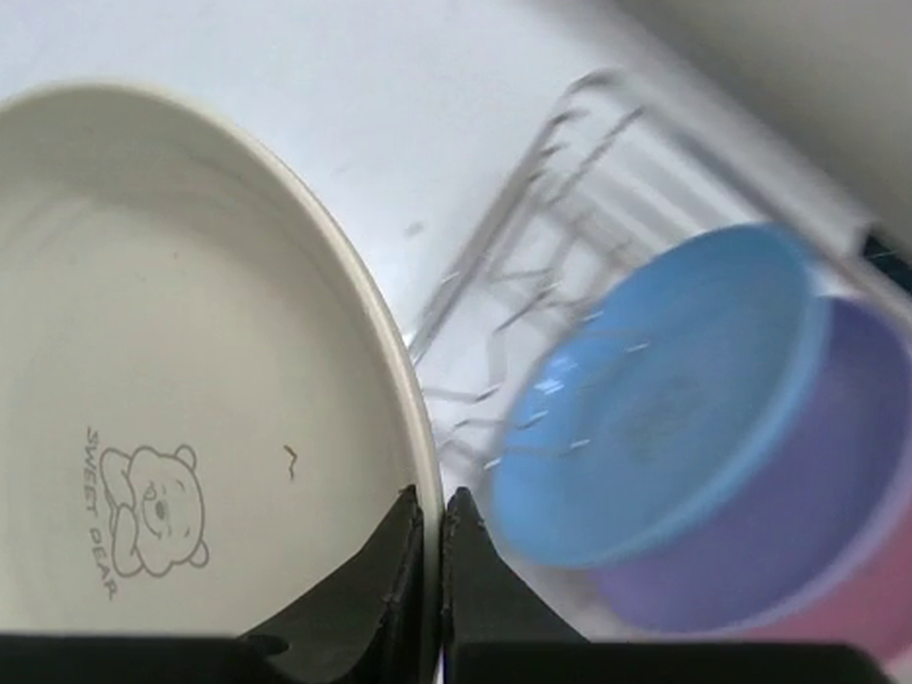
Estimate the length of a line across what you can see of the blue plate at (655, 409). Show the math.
Actual size ≈ 18.7 cm
Edge pixels: (515, 549), (807, 258)
Size in the image = √((807 - 515)² + (549 - 258)²) = 412 px
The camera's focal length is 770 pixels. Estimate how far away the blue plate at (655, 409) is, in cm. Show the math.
Depth = focal length · actual size / size in the image = 770 · 18.7 / 412 = 34.9 cm
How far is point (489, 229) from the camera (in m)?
0.478
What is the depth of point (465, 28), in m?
0.490
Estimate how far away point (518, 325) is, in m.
0.476
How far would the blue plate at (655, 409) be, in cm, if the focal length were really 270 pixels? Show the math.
Depth = focal length · actual size / size in the image = 270 · 18.7 / 412 = 12.3 cm
